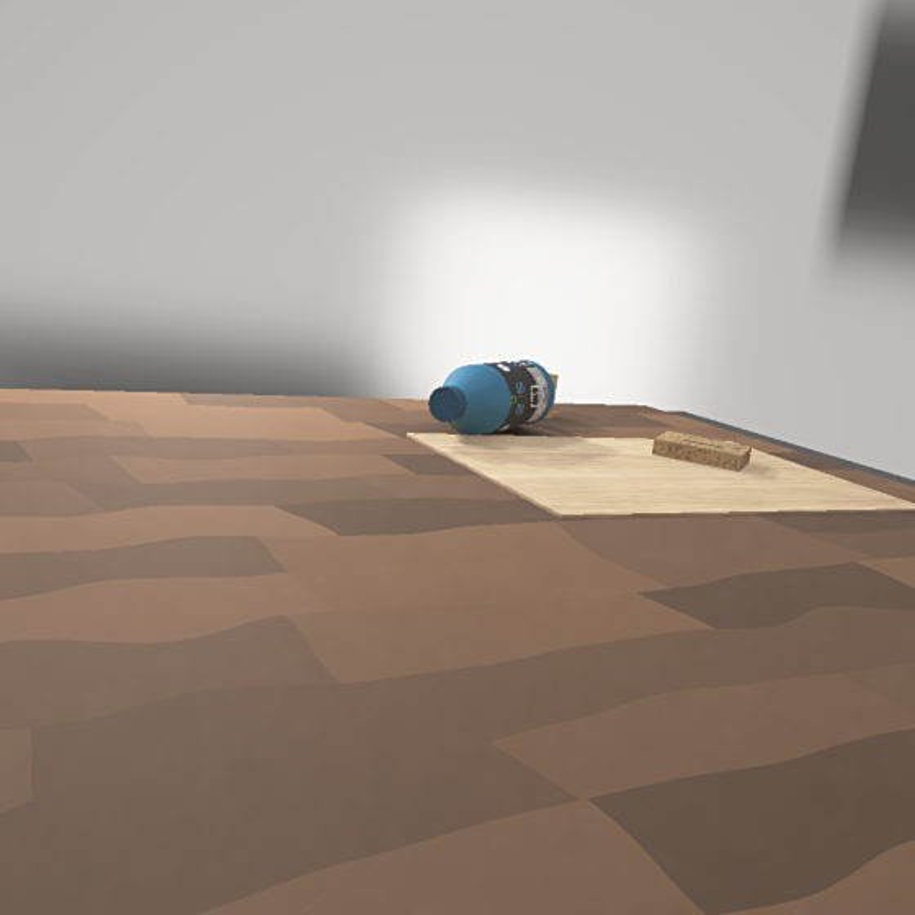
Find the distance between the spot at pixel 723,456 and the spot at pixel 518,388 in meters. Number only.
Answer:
0.189
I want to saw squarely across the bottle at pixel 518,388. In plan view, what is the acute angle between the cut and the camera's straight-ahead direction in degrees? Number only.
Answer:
60
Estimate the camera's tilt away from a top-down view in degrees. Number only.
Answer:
78
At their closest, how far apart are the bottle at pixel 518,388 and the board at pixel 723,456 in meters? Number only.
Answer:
0.104
